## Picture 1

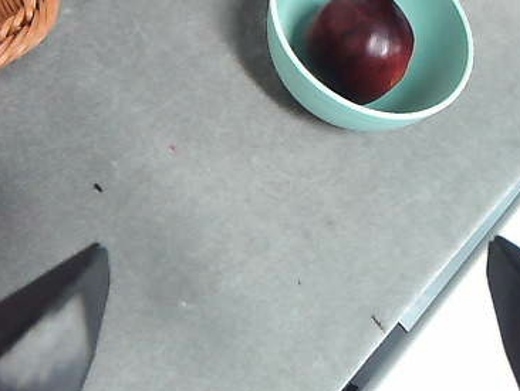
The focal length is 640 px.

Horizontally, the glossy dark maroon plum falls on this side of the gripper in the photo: right
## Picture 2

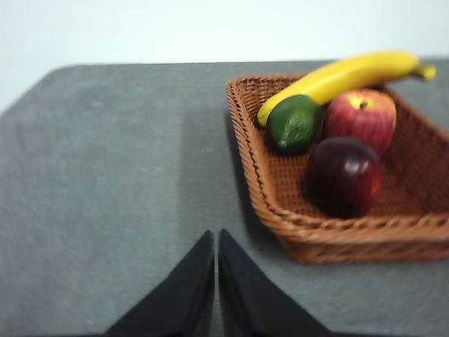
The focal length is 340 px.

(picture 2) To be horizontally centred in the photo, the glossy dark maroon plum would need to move left.
